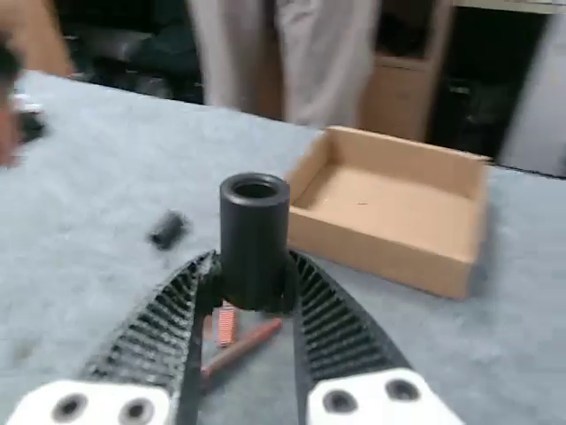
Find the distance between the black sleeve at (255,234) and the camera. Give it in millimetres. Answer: 110
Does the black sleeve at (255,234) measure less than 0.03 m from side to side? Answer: Yes.
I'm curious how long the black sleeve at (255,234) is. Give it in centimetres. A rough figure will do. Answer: 4
